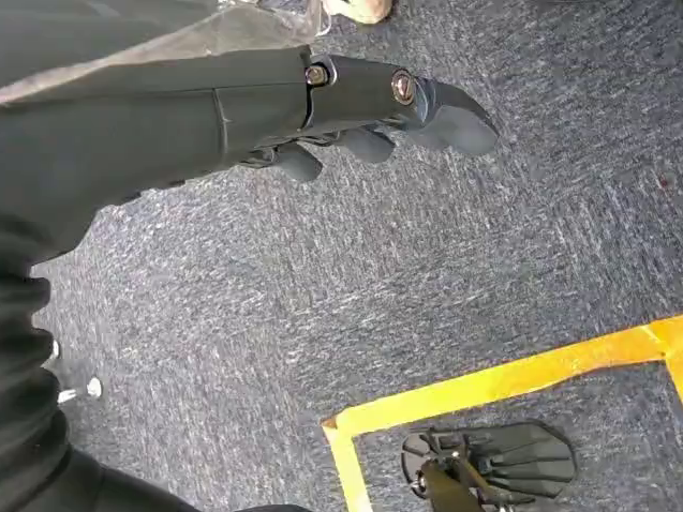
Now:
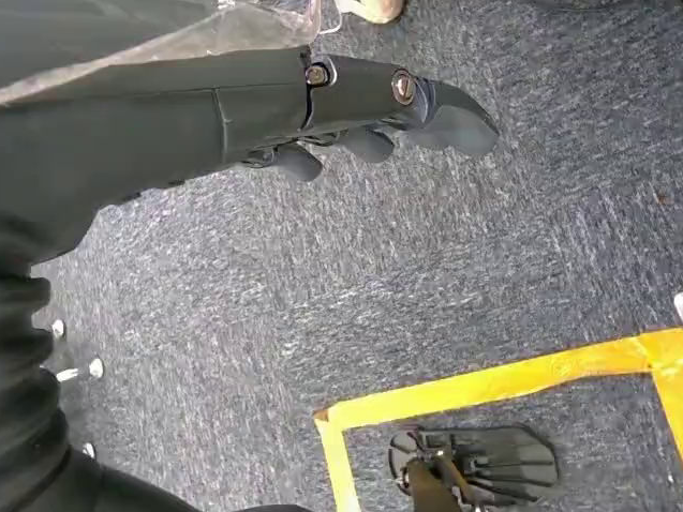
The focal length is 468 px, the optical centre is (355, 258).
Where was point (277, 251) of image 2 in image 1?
[275, 258]
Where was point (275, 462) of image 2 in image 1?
[284, 473]
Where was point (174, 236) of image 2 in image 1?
[169, 248]
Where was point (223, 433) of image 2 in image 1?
[229, 446]
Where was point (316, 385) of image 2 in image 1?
[323, 392]
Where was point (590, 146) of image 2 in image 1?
[589, 136]
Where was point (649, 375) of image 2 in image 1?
[662, 363]
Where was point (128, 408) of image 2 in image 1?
[129, 427]
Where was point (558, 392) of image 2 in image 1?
[570, 385]
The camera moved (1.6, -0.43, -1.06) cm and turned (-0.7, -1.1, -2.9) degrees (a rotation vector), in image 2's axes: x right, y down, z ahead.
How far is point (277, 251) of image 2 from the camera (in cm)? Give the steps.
In image 1: (275, 258)
Lens distortion: small
Corrected for the turn = (275, 258) rotated by (0.7, 1.1, 2.9) degrees = (284, 248)
Parallax in x = 284 − 277 = 7 px, too small to triangulate
Depth ≈ 86.2 cm
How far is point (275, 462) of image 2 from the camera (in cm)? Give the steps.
In image 1: (284, 473)
Lens distortion: small
Corrected for the turn = (284, 473) rotated by (0.7, 1.1, 2.9) degrees = (283, 462)
Parallax in x = 283 − 275 = 8 px, too small to triangulate
Depth ≈ 85.2 cm
